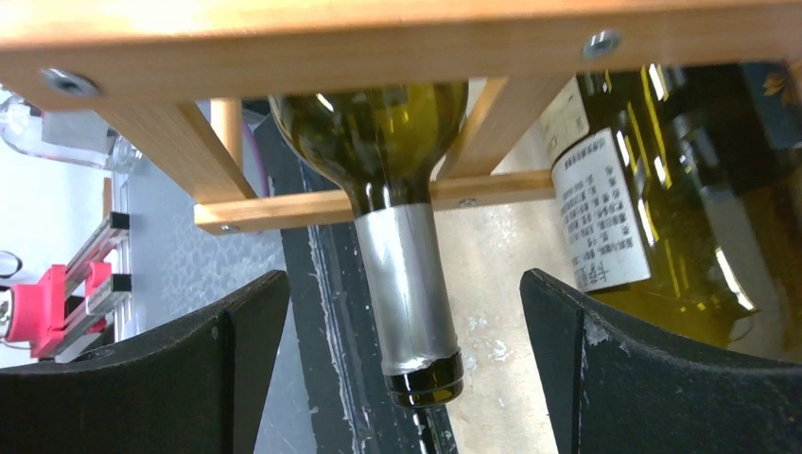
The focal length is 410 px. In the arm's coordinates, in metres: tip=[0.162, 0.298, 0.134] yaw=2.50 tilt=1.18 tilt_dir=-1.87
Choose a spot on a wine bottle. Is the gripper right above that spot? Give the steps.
Wine bottle: pixel (378, 132)
Spot straight below the gripper: (404, 275)
Gap right in the picture ~ 0.010 m, ignoring height (the point only appears left of the landing spot because of the viewpoint)
Gap up in the picture ~ 0.044 m
Picture right, in the arm's axes = (cos(yaw), sin(yaw)) = (cos(2.50), sin(2.50)) = (-0.801, 0.598)
Picture up, in the arm's axes = (-sin(yaw), cos(yaw)) = (-0.598, -0.801)
Move = gap right * picture right + gap up * picture up = 0.010 * (-0.801, 0.598) + 0.044 * (-0.598, -0.801) = (-0.034, -0.029) m
New position = tip + move = (0.162, 0.298) + (-0.034, -0.029) = (0.128, 0.269) m
Distance to move = sqrt((-0.034)**2 + (-0.029)**2) = 0.045 m
Lined up (within 0.02 m)? 0.045 >= 0.02, so no
